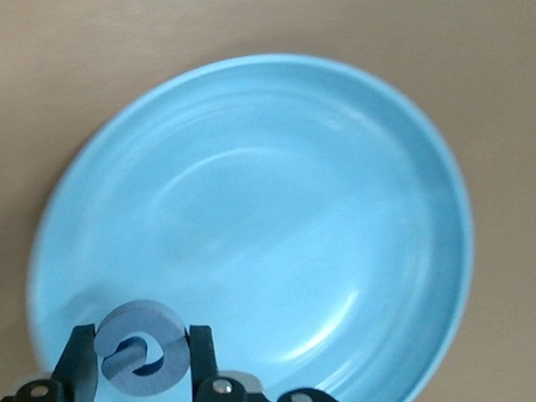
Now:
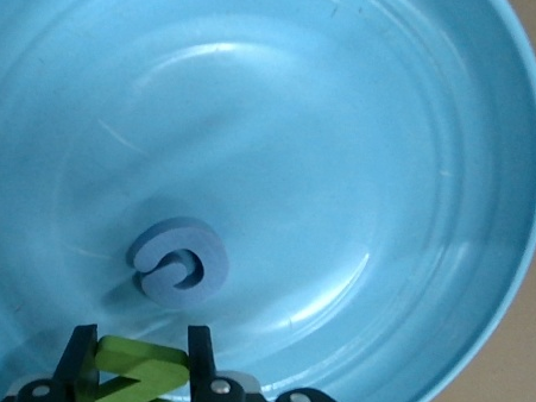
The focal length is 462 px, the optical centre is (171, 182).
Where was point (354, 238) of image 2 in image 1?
[345, 277]
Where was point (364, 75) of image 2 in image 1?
[336, 161]
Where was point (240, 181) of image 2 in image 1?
[258, 243]
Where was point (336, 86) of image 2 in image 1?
[319, 170]
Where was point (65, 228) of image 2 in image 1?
[135, 289]
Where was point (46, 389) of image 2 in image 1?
on the gripper
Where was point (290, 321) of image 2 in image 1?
[305, 346]
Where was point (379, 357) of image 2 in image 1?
[375, 367]
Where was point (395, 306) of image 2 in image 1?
[381, 325]
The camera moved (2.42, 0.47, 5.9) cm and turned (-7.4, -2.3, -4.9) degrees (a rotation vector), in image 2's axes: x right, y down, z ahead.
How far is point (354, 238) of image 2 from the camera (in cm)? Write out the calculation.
In image 1: (345, 277)
Lens distortion: small
With the camera's turn undone = (345, 277) rotated by (7.4, 2.3, 4.9) degrees = (357, 232)
Disparity in y = 232 - 238 = -6 px, too small to triangulate
Estimated depth ~ 16.2 cm
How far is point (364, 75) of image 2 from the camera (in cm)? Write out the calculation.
In image 1: (336, 161)
Lens distortion: small
With the camera's turn undone = (336, 161) rotated by (7.4, 2.3, 4.9) degrees = (363, 115)
Disparity in y = 115 - 75 = 40 px
Pixels from centre = 115 - 182 = -67 px
Depth = (focal length * move down - pixels from centre * move ahead) / disparity = (462 * 0.47 - (-67) * 5.9) / 40 = (217.14 - (-395.3)) / 40 = 612.44 / 40 = 15.3 cm
